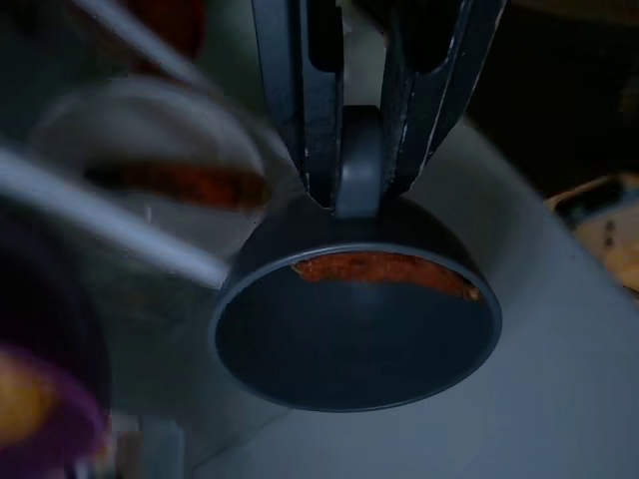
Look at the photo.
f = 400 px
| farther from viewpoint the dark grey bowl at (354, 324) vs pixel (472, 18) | the dark grey bowl at (354, 324) |
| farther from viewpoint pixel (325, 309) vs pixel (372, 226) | pixel (325, 309) |
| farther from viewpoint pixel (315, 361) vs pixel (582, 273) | pixel (582, 273) |
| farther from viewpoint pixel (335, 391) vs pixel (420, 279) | pixel (335, 391) |
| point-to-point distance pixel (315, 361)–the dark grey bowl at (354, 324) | 27 millimetres |
